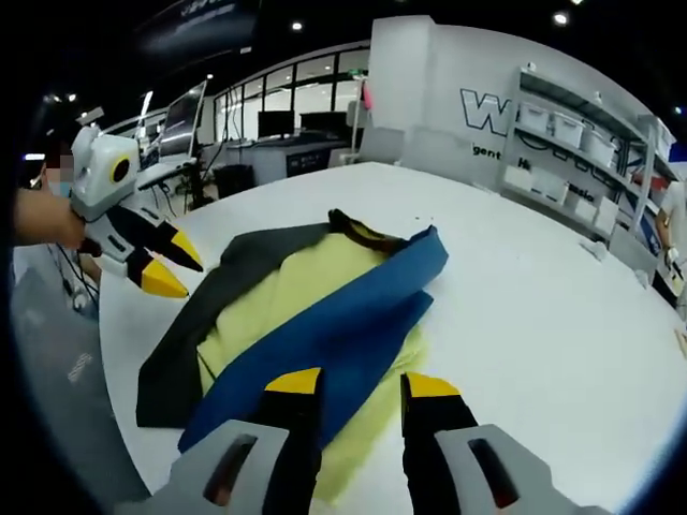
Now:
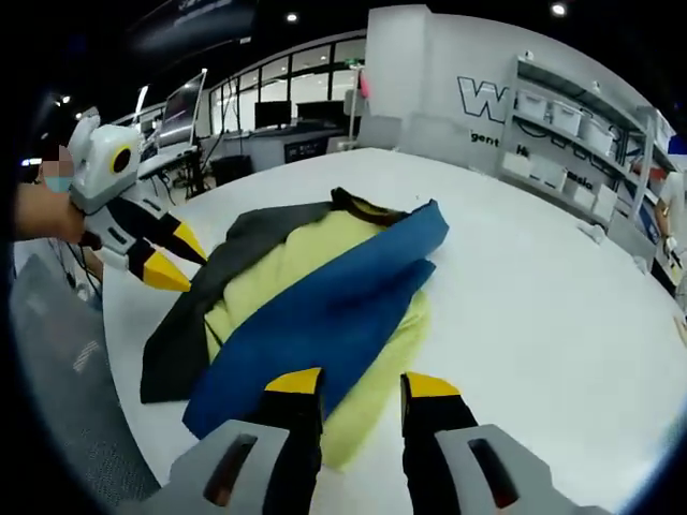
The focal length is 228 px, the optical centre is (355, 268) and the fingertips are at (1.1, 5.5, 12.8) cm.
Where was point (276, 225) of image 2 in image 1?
[272, 249]
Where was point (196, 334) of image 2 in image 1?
[190, 364]
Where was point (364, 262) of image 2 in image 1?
[362, 293]
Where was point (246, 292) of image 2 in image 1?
[239, 322]
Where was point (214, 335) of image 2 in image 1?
[207, 368]
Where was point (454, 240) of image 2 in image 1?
[453, 268]
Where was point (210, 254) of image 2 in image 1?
[204, 277]
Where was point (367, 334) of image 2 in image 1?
[361, 372]
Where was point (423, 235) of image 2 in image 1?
[421, 266]
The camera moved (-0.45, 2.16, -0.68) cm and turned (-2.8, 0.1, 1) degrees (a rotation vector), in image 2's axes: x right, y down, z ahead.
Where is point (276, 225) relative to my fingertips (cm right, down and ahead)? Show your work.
In image 1: (272, 249)
Lens distortion: too large to triangulate
Depth ≈ 30.2 cm
Right of the camera ≈ -11.2 cm
Down from the camera ≈ -6.0 cm
From the fingertips = (right, down, depth) - fingertips = (-11.2, -6.0, 30.2) - (1.1, 5.5, 12.8) = (-12.3, -11.5, 17.4) cm
Between the fingers? no
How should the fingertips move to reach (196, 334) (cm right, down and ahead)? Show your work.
In image 1: (190, 364)
Lens distortion: too large to triangulate
Depth ≈ 15.9 cm
Right of the camera ≈ -14.1 cm
Down from the camera ≈ 5.8 cm
From the fingertips = (right, down, depth) - fingertips = (-14.1, 5.8, 15.9) - (1.1, 5.5, 12.8) = (-15.2, 0.3, 3.1) cm
Between the fingers? no
